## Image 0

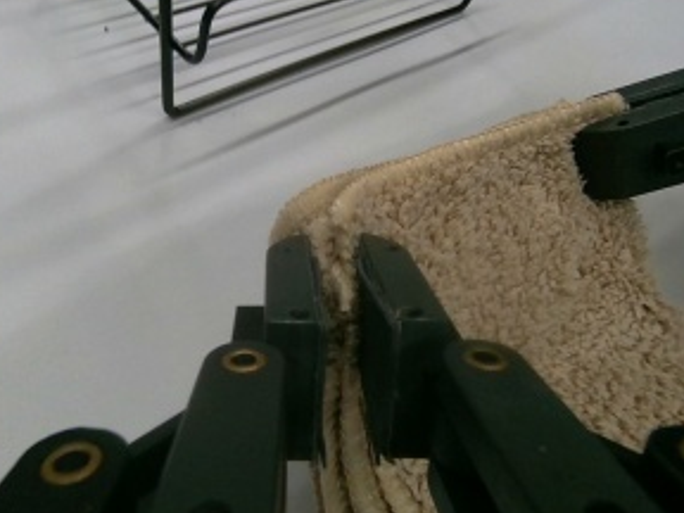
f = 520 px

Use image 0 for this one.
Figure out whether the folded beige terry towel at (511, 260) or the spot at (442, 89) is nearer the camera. folded beige terry towel at (511, 260)
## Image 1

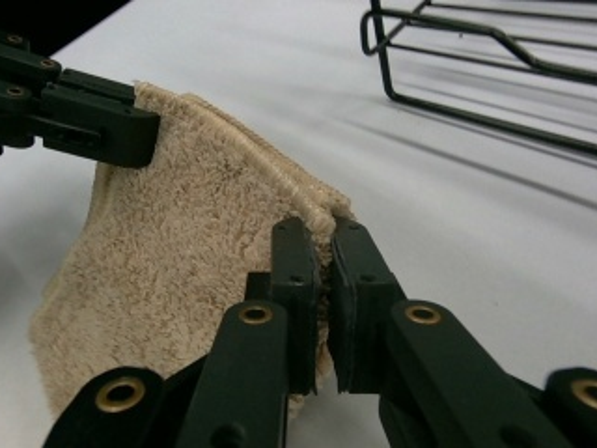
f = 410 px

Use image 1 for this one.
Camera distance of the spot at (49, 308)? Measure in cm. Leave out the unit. 18.8
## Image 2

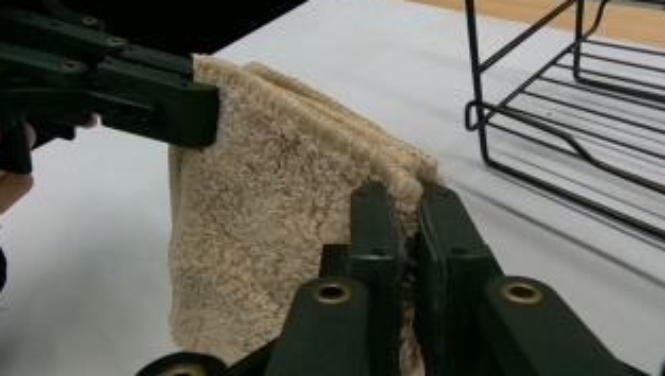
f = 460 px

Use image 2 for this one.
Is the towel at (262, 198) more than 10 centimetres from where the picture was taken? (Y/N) Y.
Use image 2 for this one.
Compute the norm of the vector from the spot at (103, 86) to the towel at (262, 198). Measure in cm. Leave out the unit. 6.7
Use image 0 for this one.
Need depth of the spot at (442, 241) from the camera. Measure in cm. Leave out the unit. 12.8
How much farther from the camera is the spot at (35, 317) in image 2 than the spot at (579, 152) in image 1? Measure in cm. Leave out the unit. 12.6
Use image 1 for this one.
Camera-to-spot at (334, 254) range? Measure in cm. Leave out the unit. 9.4
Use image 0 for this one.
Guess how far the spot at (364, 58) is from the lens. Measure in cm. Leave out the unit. 25.7
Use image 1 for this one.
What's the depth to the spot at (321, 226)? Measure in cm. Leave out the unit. 10.6
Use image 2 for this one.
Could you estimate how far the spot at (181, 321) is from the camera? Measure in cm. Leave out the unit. 19.1
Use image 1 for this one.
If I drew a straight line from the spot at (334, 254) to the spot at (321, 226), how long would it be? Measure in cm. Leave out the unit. 1.4
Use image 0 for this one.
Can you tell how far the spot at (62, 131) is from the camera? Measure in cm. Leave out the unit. 18.3
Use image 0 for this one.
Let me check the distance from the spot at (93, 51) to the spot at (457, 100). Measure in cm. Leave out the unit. 16.9
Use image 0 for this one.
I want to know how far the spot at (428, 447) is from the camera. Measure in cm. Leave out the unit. 7.8
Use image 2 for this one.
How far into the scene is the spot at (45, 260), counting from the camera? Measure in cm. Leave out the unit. 33.7
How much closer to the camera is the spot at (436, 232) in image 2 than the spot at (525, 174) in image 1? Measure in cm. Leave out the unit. 8.6
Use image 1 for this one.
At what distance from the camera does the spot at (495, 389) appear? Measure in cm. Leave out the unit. 5.4
